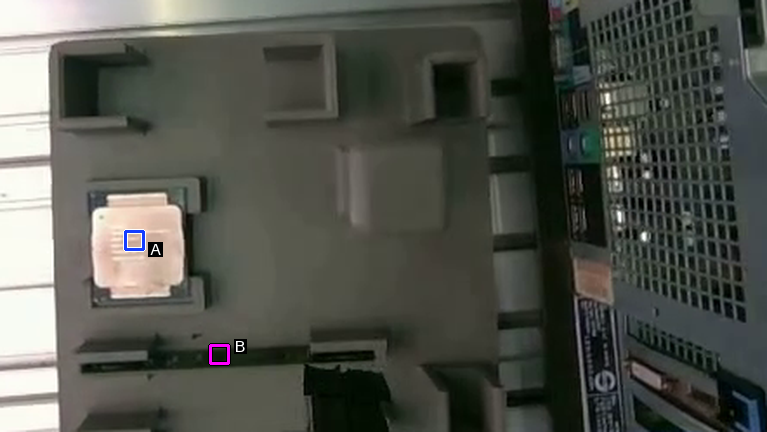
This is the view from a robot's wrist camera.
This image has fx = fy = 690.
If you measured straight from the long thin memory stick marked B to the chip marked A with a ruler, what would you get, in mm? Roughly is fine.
70

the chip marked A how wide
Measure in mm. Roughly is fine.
44

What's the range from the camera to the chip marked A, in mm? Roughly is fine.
324

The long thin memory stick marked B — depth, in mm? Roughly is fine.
335

